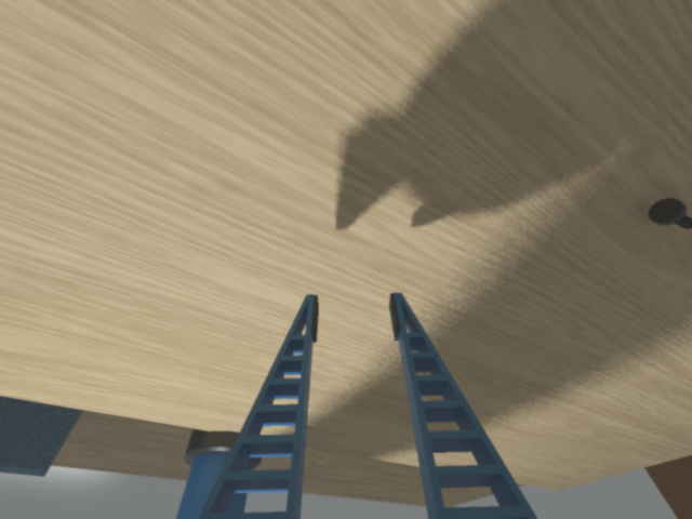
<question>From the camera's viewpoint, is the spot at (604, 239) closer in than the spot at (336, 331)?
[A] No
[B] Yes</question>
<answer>[B] Yes</answer>
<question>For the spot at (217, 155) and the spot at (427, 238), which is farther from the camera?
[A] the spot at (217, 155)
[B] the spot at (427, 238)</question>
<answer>[B] the spot at (427, 238)</answer>
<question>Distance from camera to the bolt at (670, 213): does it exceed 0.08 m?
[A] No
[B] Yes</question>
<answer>[B] Yes</answer>
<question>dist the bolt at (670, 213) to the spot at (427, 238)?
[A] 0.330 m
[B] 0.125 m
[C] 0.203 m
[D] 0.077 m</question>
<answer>[B] 0.125 m</answer>
